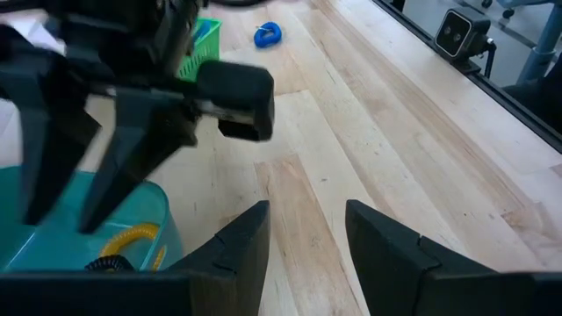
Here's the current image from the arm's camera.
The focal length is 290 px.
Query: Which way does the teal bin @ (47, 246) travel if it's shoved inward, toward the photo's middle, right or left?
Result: right
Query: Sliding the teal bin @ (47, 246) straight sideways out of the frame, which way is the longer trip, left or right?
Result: right
